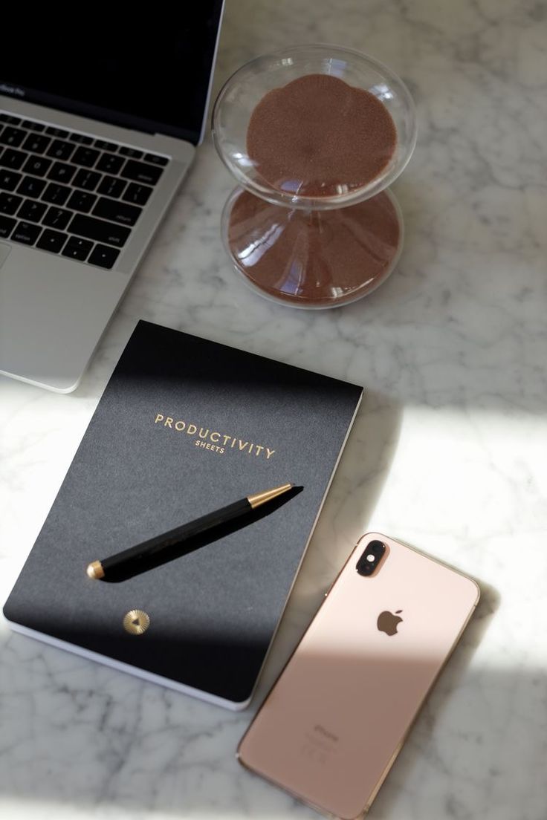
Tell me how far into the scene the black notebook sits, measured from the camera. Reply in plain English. The camera is 31.6 inches from the black notebook.
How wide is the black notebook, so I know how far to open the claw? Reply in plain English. The black notebook: about 5.8 inches.
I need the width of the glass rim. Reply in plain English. It's about 4.8 inches across.
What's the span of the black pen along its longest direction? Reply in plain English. 5.2 inches or so.
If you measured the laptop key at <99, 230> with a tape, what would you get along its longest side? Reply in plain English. I'd say 1.5 inches.
